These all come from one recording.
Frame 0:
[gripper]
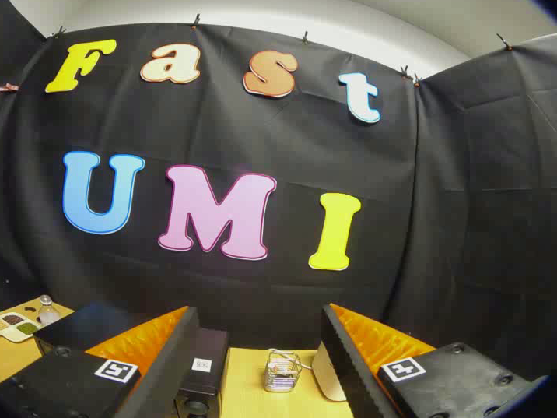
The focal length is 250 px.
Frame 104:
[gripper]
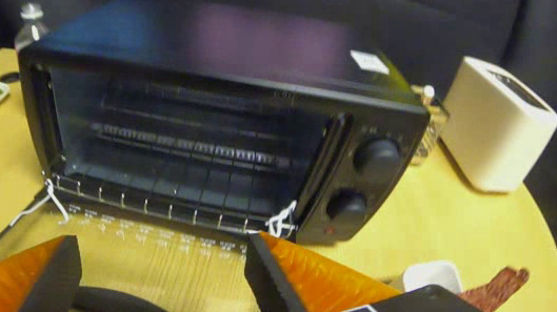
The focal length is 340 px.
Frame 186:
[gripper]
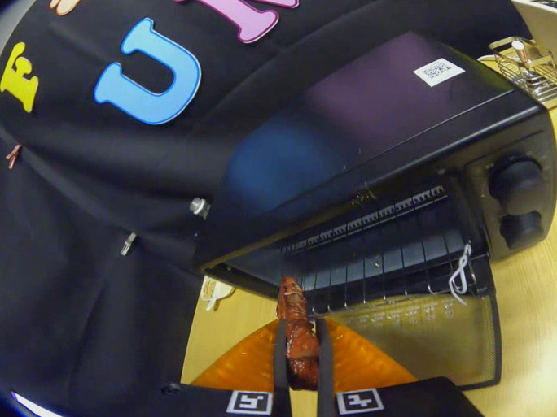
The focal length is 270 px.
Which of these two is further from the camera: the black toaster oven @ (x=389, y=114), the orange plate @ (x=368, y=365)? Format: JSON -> {"value": "black toaster oven"}
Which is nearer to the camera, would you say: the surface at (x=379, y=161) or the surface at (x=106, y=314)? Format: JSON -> {"value": "surface at (x=379, y=161)"}
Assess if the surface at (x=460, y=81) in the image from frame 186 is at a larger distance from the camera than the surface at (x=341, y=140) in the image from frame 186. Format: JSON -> {"value": false}
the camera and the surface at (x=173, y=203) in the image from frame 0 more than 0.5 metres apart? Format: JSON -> {"value": true}
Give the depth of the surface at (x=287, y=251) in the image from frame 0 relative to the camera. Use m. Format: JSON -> {"value_m": 0.822}
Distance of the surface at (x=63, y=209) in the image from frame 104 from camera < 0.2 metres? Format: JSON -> {"value": false}
